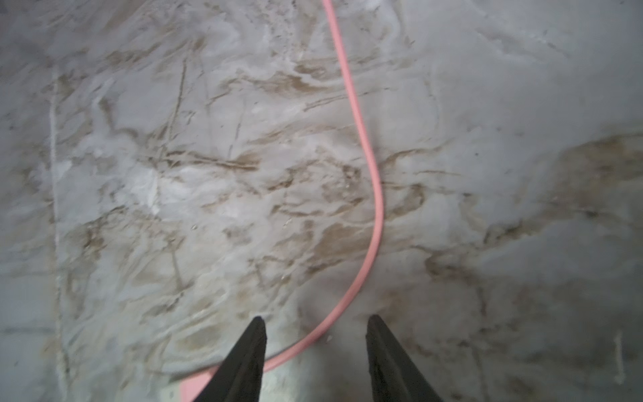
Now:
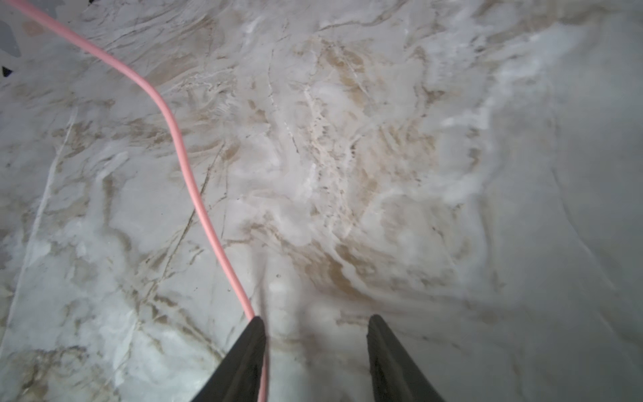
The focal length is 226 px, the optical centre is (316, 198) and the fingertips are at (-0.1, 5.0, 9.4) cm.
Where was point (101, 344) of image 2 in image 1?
[135, 198]
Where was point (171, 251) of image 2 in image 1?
[170, 123]
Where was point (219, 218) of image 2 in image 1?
[202, 88]
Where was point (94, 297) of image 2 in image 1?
[119, 175]
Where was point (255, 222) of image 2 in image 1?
[230, 79]
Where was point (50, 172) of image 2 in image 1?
[50, 117]
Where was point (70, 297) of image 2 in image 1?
[100, 183]
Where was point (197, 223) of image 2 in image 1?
[185, 98]
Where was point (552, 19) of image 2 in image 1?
out of view
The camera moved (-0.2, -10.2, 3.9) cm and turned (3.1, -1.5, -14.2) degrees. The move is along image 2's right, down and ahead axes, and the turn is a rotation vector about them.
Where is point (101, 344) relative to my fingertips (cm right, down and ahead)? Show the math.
Match in image 1: (135, 198)
Lens distortion: small
Without the rotation = (135, 198) rotated by (-3.1, 1.5, 14.2) degrees = (149, 167)
Shift in y = 167 - 344 = -177 px
Pixels from centre = 167 - 198 = -31 px
Depth = (focal length × move down - pixels from centre × move ahead) / shift = (226 × (-10.2) - (-31) × 3.9) / (-177) = (-2305.2 - (-120.9)) / (-177) = -2184.3 / (-177) = 12.3 cm
Right of the camera ≈ -11.7 cm
Down from the camera ≈ 7.4 cm
Offset = (right, down, depth) - fingertips = (-11.7, 7.4, 12.3) - (-0.1, 5.0, 9.4) = (-11.6, 2.4, 2.9) cm
Is that point where the fingertips would close? no
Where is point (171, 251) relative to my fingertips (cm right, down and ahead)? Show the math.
Match in image 1: (170, 123)
Lens distortion: small
Without the rotation = (170, 123) rotated by (-3.1, 1.5, 14.2) degrees = (201, 106)
Shift in y = 106 - 251 = -145 px
Pixels from centre = 106 - 198 = -92 px
Depth = (focal length × move down - pixels from centre × move ahead) / shift = (226 × (-10.2) - (-92) × 3.9) / (-145) = (-2305.2 - (-358.8)) / (-145) = -1946.4 / (-145) = 13.4 cm
Right of the camera ≈ -8.6 cm
Down from the camera ≈ 2.9 cm
Offset = (right, down, depth) - fingertips = (-8.6, 2.9, 13.4) - (-0.1, 5.0, 9.4) = (-8.5, -2.1, 4.0) cm
Is that point where the fingertips would close? no
